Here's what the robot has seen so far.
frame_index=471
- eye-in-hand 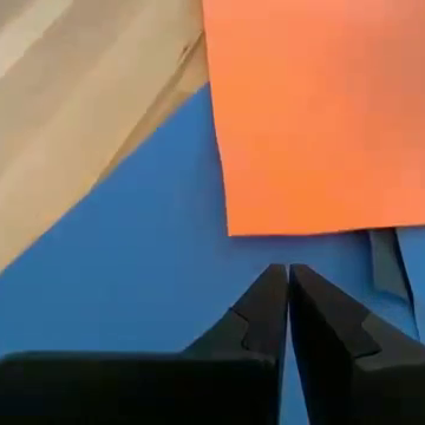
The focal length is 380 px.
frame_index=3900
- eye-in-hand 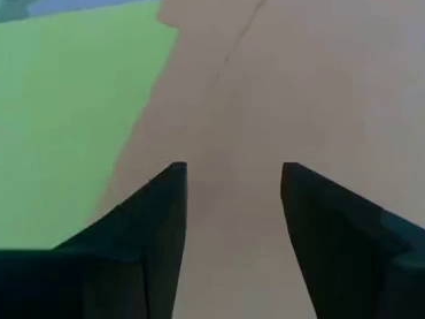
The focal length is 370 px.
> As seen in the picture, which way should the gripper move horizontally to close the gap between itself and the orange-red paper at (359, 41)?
right
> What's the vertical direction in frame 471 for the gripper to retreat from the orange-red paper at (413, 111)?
down
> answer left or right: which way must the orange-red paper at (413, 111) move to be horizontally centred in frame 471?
left
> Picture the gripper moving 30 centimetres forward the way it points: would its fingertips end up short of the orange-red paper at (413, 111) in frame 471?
no
